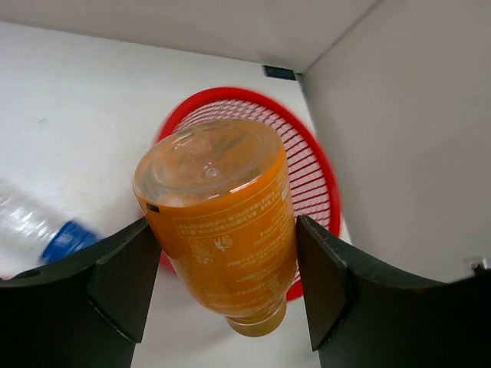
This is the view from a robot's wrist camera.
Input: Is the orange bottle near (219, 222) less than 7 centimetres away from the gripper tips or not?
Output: Yes.
